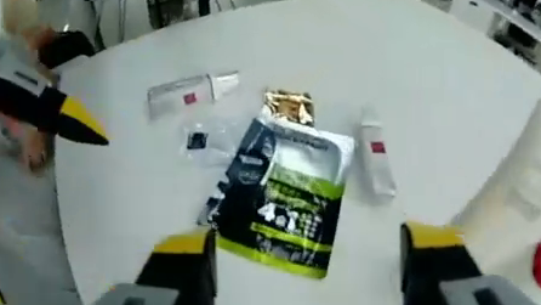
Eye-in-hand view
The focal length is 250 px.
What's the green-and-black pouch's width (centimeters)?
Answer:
11.2 centimetres
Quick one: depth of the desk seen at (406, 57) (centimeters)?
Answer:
46.5 centimetres
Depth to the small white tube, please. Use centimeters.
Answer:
22.6 centimetres
